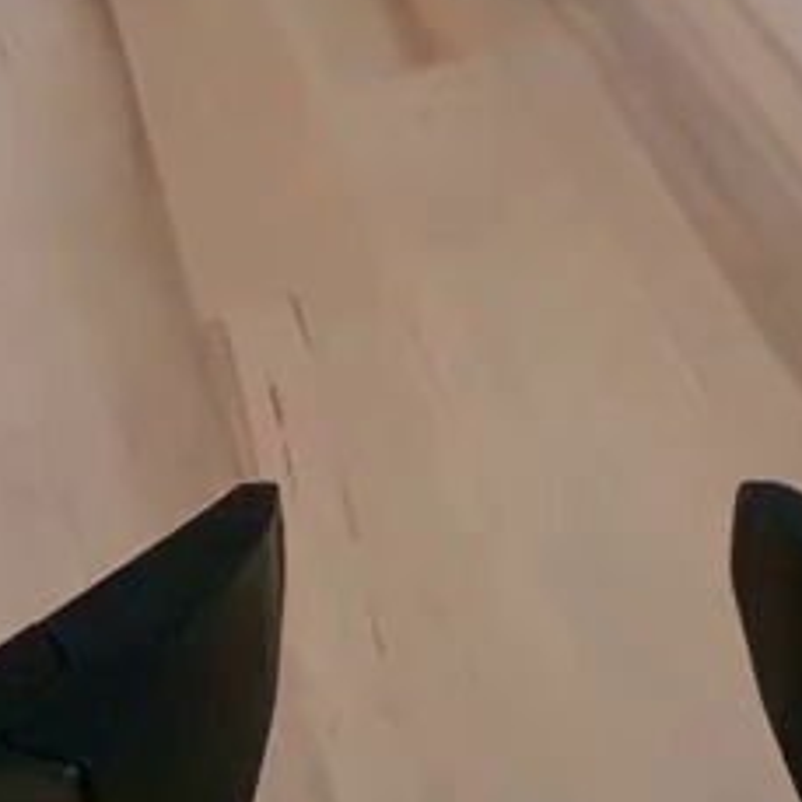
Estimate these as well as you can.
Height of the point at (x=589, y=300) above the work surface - 0.0 cm
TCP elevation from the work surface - 9.0 cm
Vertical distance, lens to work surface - 18.7 cm
